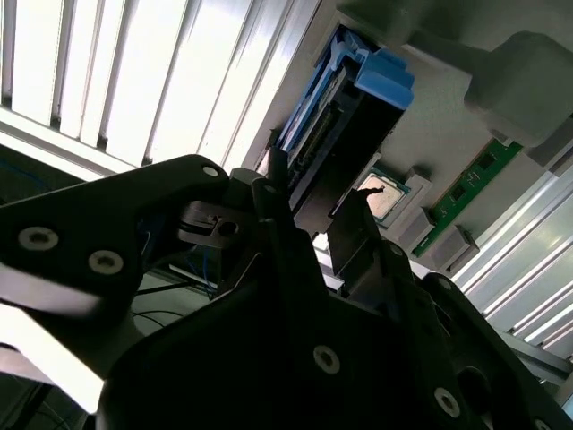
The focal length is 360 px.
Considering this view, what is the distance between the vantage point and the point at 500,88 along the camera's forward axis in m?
0.112

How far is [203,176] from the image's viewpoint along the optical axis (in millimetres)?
104

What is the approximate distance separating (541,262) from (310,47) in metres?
0.274

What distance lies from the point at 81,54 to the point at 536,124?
0.287m

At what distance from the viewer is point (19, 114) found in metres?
0.289

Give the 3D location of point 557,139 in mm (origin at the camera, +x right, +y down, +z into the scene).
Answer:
(183, -50, 236)

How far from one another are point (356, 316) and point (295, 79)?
19.9 cm

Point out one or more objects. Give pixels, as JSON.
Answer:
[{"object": "disk", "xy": [349, 144]}]

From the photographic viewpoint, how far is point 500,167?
237 millimetres

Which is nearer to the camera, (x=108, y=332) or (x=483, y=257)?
(x=108, y=332)

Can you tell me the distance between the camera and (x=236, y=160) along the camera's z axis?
292 mm

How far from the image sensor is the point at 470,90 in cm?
12.2

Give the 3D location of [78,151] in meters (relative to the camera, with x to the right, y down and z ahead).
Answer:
(-0.178, -0.052, 0.301)

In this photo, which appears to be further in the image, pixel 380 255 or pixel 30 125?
pixel 30 125

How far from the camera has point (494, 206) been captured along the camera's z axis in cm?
28.3

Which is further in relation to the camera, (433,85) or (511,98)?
(433,85)

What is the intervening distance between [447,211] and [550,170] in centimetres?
7.2

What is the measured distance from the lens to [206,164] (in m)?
0.110
